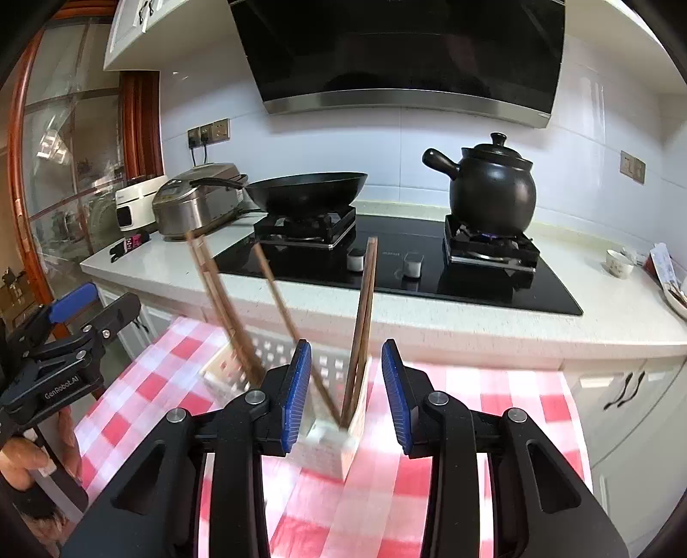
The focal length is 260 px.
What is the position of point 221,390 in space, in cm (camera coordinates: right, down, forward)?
(-11.3, 9.8, 21.0)

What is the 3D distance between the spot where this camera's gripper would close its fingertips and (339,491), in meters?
0.227

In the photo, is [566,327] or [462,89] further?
[462,89]

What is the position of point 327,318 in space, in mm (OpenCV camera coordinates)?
(-27, 51, 391)

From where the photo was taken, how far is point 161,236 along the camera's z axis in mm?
818

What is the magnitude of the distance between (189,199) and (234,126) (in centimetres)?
42.9

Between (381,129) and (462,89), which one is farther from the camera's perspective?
(381,129)

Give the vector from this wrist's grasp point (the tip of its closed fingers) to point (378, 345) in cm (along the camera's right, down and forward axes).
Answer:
(5.1, 5.9, 27.3)

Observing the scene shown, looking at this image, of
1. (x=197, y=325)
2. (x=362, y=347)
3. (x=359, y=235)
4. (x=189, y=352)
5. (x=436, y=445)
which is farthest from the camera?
(x=359, y=235)

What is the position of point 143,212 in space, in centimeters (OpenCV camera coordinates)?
(-80.8, -28.4, 80.8)

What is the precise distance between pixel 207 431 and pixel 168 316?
2.235ft

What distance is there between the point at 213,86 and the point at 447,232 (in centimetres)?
109.5

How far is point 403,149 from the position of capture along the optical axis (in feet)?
2.531

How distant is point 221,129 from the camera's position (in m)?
0.876

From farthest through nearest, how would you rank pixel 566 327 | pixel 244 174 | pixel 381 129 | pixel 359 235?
pixel 244 174
pixel 381 129
pixel 359 235
pixel 566 327

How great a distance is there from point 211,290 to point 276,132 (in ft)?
2.758

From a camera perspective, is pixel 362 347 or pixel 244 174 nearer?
pixel 362 347

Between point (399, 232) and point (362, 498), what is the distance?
0.606 metres

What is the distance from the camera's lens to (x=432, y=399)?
76mm

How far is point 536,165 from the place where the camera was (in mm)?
652

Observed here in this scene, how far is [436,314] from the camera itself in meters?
0.378

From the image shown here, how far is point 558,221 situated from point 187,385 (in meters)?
1.160

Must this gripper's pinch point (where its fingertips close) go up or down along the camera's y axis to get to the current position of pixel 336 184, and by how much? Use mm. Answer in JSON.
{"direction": "up", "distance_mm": 238}

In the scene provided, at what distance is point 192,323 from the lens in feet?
1.698

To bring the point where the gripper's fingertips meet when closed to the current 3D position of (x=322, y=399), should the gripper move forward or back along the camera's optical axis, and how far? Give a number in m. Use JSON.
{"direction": "forward", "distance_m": 0.156}

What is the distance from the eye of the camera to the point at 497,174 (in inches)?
16.92

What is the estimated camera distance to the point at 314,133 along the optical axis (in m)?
0.816
